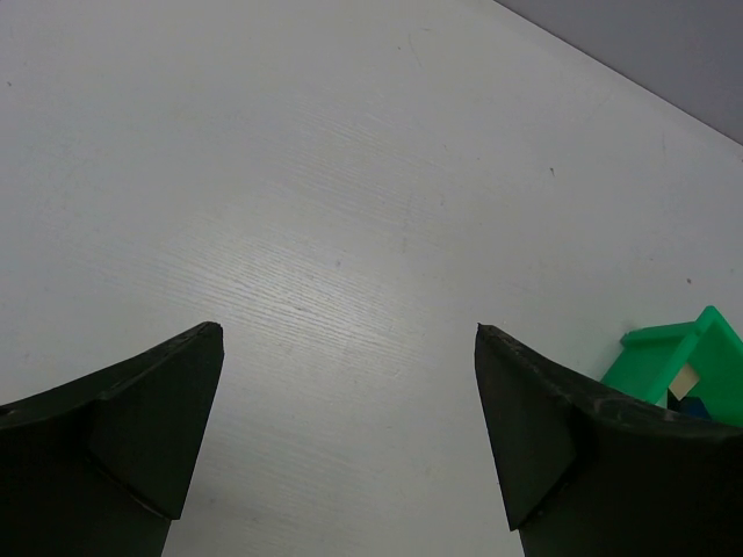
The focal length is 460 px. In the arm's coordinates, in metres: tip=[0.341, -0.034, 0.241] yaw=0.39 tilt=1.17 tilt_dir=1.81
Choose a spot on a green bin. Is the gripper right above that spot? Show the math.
Green bin: pixel (700, 351)
Going straight down, the gripper lands at: (262, 373)
Error right in the image ≈ 0.404 m
Error up in the image ≈ 0.024 m
Image right, in the arm's axes = (cos(yaw), sin(yaw)) = (cos(0.39), sin(0.39)) = (0.925, 0.380)
Image up, in the arm's axes = (-sin(yaw), cos(yaw)) = (-0.380, 0.925)
Move = error right × image right + error up × image up = 0.404 × (0.925, 0.380) + 0.024 × (-0.380, 0.925) = (0.365, 0.176) m
Goal = tip + move = (0.341, -0.034) + (0.365, 0.176) = (0.706, 0.142) m
Distance to move = √(0.365² + 0.176²) = 0.405 m
Lined up (within 0.02 m)? 0.405 ≥ 0.02, so no
